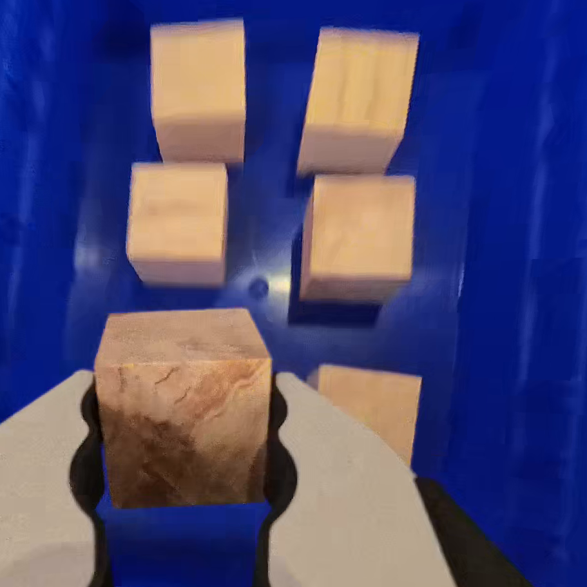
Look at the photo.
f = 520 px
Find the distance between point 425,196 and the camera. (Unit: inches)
I'd say 11.0 in.
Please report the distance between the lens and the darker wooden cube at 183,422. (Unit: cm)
That's 11.3 cm.
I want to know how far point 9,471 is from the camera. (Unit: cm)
7.9 cm.
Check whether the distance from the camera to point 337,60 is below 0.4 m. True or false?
True
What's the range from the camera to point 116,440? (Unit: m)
Its depth is about 0.110 m.
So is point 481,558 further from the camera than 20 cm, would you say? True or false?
False
